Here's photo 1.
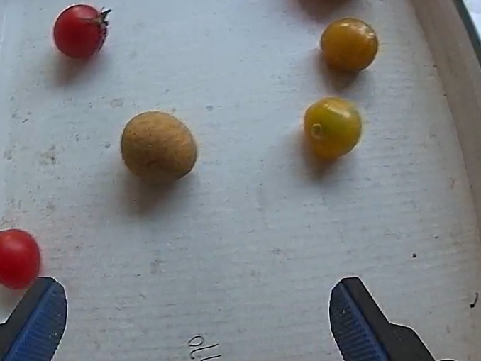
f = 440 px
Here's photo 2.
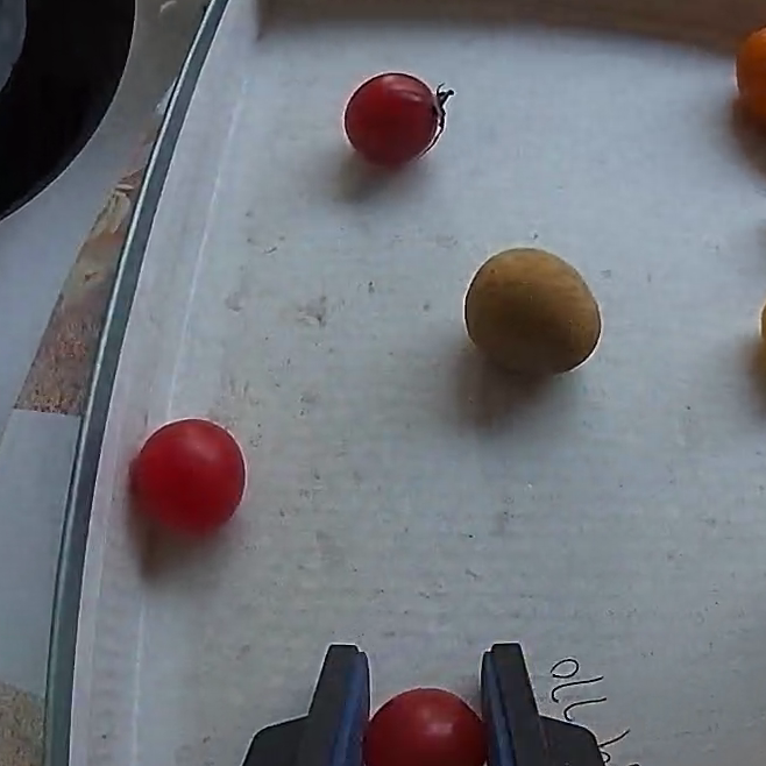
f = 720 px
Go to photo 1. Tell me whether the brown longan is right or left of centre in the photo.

Left

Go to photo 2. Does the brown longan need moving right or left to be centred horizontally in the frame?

Left

